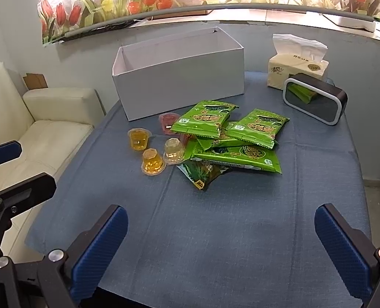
[INFO] distance camera to the empty white box at 179,72: 454 millimetres
[INFO] farther from camera (the black clock at 315,101 vs pixel 247,275): the black clock at 315,101
[INFO] measured depth of pixel 131,220: 337 millimetres
[INFO] farther one between the tissue pack at 296,68 and pixel 117,57: pixel 117,57
[INFO] farther from viewpoint pixel 27,130 vs pixel 69,212: pixel 27,130
[INFO] depth of pixel 115,99: 1001 millimetres
